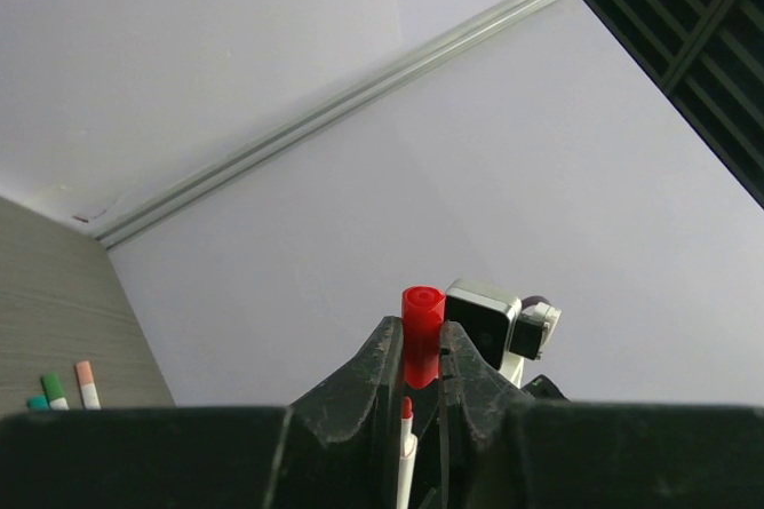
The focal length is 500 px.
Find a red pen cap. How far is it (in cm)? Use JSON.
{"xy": [424, 299], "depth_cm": 13.8}
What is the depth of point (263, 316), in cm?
75.3
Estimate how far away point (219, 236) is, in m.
0.79
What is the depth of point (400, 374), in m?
0.13
